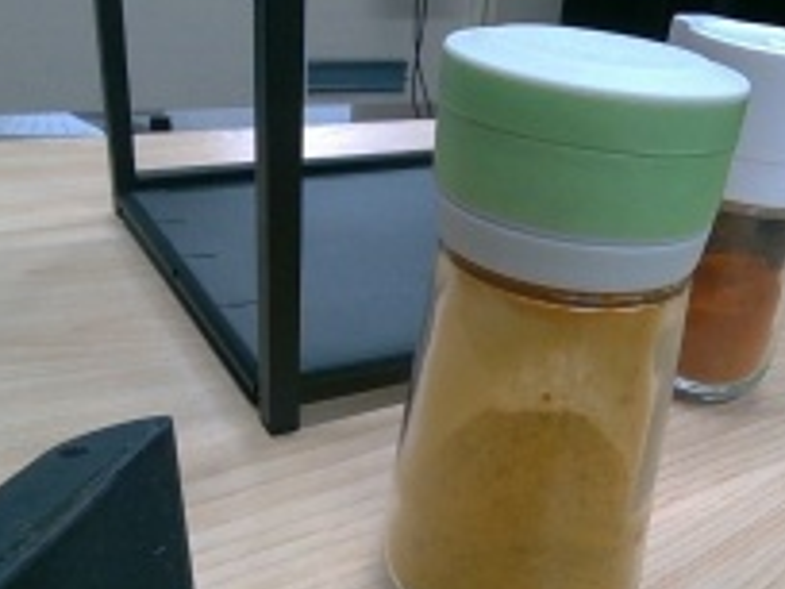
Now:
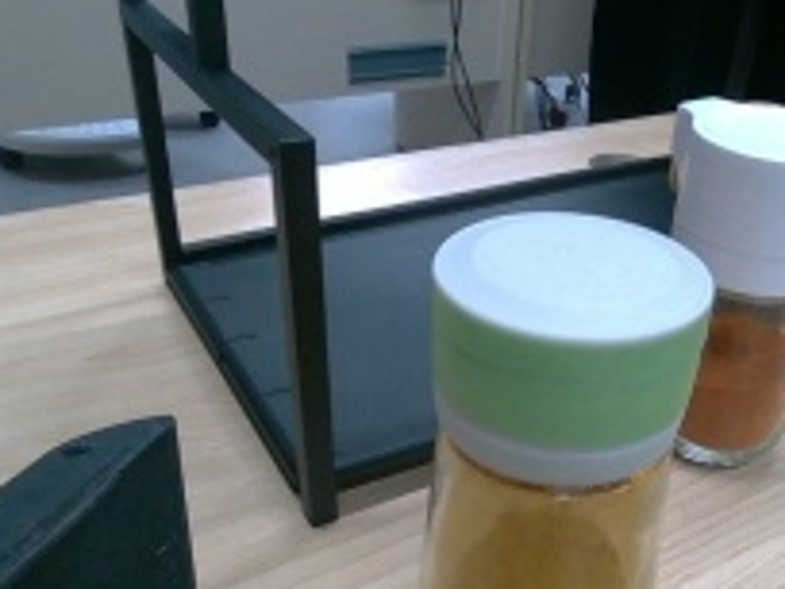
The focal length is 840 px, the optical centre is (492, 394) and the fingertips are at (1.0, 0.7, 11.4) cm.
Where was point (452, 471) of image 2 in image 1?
[447, 288]
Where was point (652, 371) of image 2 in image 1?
[690, 145]
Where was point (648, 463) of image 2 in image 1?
[672, 280]
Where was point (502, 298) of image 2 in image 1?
[520, 57]
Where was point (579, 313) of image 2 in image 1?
[609, 72]
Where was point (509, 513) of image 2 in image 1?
[513, 337]
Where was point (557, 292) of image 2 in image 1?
[582, 59]
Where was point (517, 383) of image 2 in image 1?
[538, 150]
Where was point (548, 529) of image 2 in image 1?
[555, 357]
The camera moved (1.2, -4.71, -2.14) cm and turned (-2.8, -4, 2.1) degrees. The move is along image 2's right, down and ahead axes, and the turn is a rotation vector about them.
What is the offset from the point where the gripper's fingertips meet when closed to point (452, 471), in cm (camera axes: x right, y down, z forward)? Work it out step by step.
Match in image 1: (447, 288)
Lens distortion: small
With the camera's turn undone = (447, 288) rotated by (2.8, 4, -2.1) degrees = (501, 247)
Disparity in y = 247 - 471 = -224 px
Pixels from centre = 247 - 394 = -147 px
Depth = (focal length · move down - pixels from centre · move ahead) / disparity = (840 · (-4.71) - (-147) · (-2.14)) / (-224) = (-3956.4 - 314.58) / (-224) = -4270.98 / (-224) = 19.1 cm
Right of the camera = (x - centre x) · depth / focal length = (452 - 492) · 19.1 / 840 = -0.9 cm
Down from the camera = (y - centre y) · depth / focal length = (471 - 394) · 19.1 / 840 = 1.8 cm
Offset = (right, down, depth) - fingertips = (-0.9, 1.8, 19.1) - (1.0, 0.7, 11.4) = (-1.9, 1.1, 7.7) cm
Between the fingers? no
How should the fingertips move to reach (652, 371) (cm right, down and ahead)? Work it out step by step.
Match in image 1: (690, 145)
Lens distortion: small
With the camera's turn undone = (690, 145) rotated by (2.8, 4, -2.1) degrees = (746, 86)
Disparity in y = 86 - 371 = -285 px
Pixels from centre = 86 - 394 = -308 px
Depth = (focal length · move down - pixels from centre · move ahead) / disparity = (840 · (-4.71) - (-308) · (-2.14)) / (-285) = (-3956.4 - 659.12) / (-285) = -4615.52 / (-285) = 16.2 cm
Right of the camera = (x - centre x) · depth / focal length = (652 - 492) · 16.2 / 840 = 3.1 cm
Down from the camera = (y - centre y) · depth / focal length = (371 - 394) · 16.2 / 840 = -0.4 cm
Offset = (right, down, depth) - fingertips = (3.1, -0.4, 16.2) - (1.0, 0.7, 11.4) = (2.1, -1.1, 4.8) cm
Between the fingers? no
